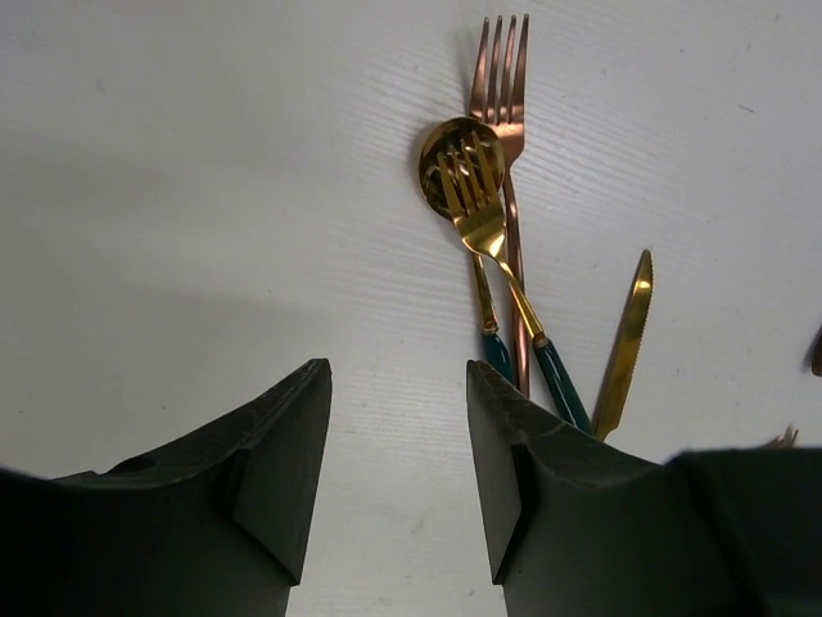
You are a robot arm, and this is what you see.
The left/right gap between the gripper fingers and the gold spoon at (452, 156) measures 0.022 m right.
Measured along the approach axis, the fingertips are short of the gold knife at (627, 341) by 0.083 m.
Compared with the jaws, the gold knife at (627, 341) is off to the right.
The sideways correction needed to align the end effector with the copper fork at (504, 90) is 0.046 m right.
The lateral move that lines the hand up with the gold fork at (482, 212) is 0.037 m right.
The forward offset of the copper fork at (504, 90) from the gripper's fingertips along the tool axis is 0.136 m.
Moving straight along its axis, the tool tip reaches the level of the gold fork at (482, 212) after 0.097 m.
The gold spoon at (452, 156) lies ahead of the gripper tips, along the gripper axis, by 0.104 m.
